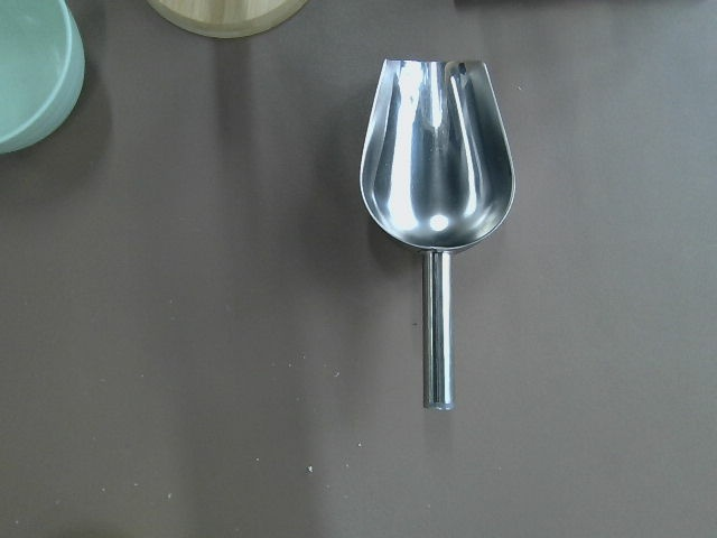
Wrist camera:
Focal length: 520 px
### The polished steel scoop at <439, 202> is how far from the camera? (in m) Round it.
0.34

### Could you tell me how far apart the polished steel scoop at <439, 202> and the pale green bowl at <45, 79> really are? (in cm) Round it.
29

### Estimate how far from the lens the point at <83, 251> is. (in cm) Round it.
37

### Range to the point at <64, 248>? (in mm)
367

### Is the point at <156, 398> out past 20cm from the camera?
yes

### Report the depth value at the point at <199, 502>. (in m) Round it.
0.35

